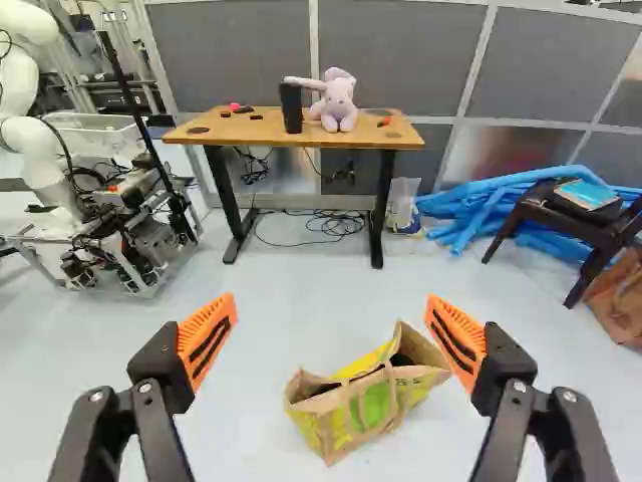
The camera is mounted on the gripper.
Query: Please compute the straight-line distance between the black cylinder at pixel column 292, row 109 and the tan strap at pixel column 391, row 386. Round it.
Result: They're about 100 centimetres apart.
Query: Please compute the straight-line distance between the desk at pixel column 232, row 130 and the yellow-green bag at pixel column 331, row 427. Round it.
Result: They're about 112 centimetres apart.
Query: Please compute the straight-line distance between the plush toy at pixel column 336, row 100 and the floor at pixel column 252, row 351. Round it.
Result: They're about 111 centimetres apart.
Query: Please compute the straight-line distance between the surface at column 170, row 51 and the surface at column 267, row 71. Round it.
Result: They're about 49 centimetres apart.
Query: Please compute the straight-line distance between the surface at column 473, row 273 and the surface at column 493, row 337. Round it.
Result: They're about 147 centimetres apart.
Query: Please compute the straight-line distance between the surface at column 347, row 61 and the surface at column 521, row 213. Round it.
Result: They're about 116 centimetres apart.
